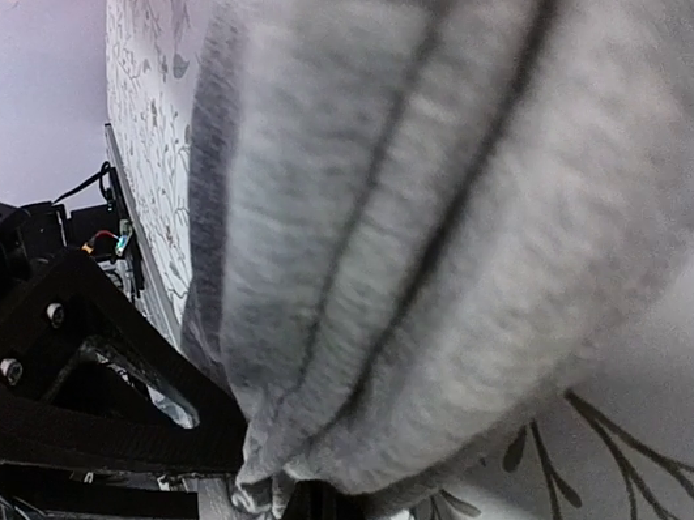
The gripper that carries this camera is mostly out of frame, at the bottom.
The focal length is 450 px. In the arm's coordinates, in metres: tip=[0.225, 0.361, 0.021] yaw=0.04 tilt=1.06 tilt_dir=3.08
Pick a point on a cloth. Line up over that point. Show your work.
Cloth: at (462, 160)
Spot straight below the gripper: (375, 472)
Offset right in the image ≈ 0.018 m
Offset up in the image ≈ 0.074 m
Image right, in the arm's axes = (cos(yaw), sin(yaw)) = (cos(0.04), sin(0.04)) = (0.999, 0.040)
Image up, in the arm's axes = (-sin(yaw), cos(yaw)) = (-0.040, 0.999)
Move = offset right * image right + offset up * image up = 0.018 * (0.999, 0.040) + 0.074 * (-0.040, 0.999) = (0.015, 0.075) m
Goal = tip + move = (0.225, 0.361) + (0.015, 0.075) = (0.240, 0.436) m
Length of the move = sqrt(0.015^2 + 0.075^2) = 0.076 m
Already lined up (within 0.02 m)? 0.076 >= 0.02, so no
